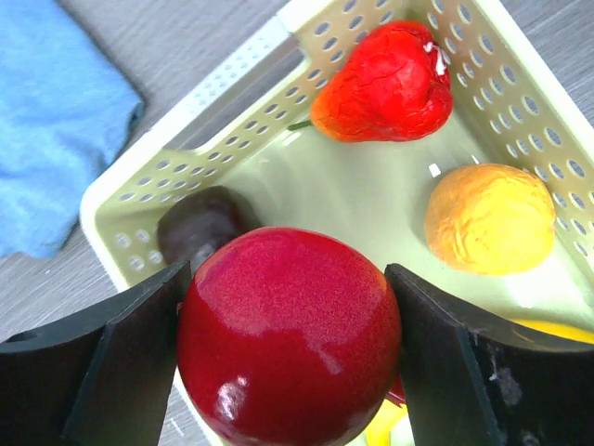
what is distance of the round dark red fruit at x=290, y=335 to the camera 3.8 in
Find the distance between the pale green basket at x=233, y=84 and the camera. 6.4 in
Which has the lower depth value, point x=111, y=131 or the orange-yellow fruit at x=489, y=218? the orange-yellow fruit at x=489, y=218
Estimate how far from the lens point x=322, y=153 is. 9.2 in
What's the camera's distance to the red strawberry-like fruit at x=385, y=85? 6.5 in
Please determine whether point x=367, y=137 is closer to the camera than point x=161, y=410. no
what depth is point x=468, y=177 at 6.7 in
Distance from camera to point x=485, y=230: does it exceed 2.6 in? yes
